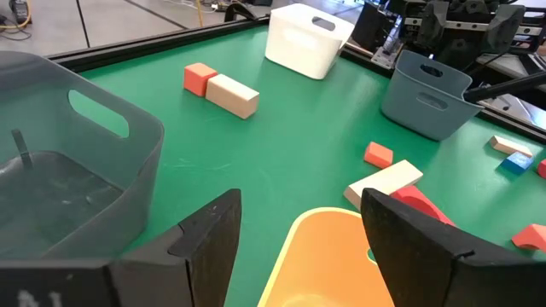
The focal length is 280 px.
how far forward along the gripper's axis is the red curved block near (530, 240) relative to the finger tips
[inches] Approximately 6.0 inches
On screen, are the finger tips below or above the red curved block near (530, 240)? Above
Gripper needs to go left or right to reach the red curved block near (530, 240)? Right
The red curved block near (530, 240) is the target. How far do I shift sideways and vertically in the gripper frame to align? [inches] Right by 10.4 inches and down by 5.1 inches
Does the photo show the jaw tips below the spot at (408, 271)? No
